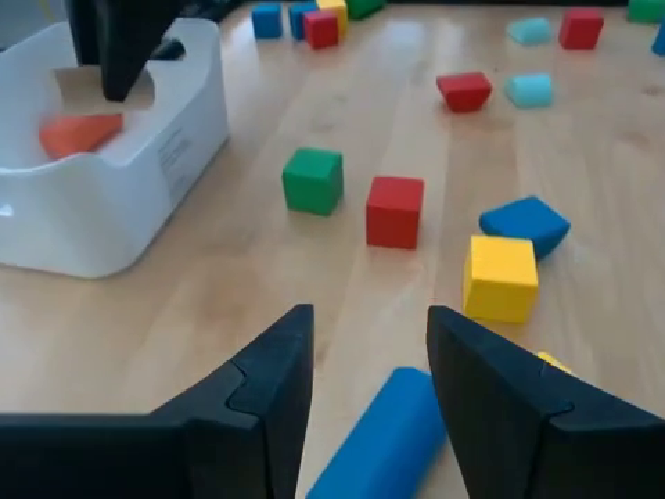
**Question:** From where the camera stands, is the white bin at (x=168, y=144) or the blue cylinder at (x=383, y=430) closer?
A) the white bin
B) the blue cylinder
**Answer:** B

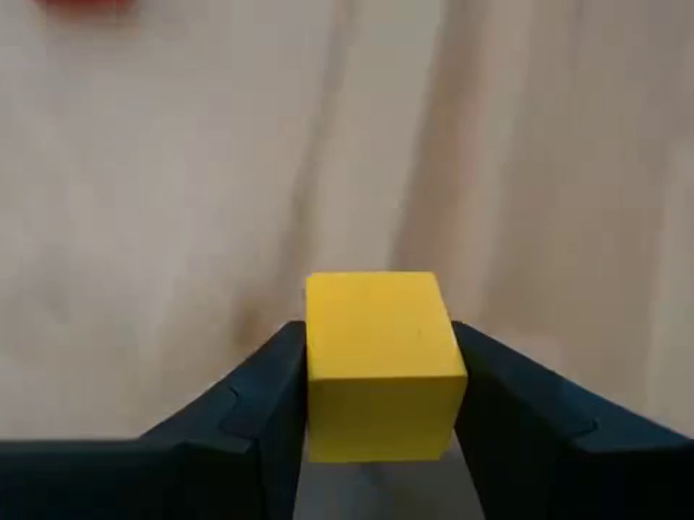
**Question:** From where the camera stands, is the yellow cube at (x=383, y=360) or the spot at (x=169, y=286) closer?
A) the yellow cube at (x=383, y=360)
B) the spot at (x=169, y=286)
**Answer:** A

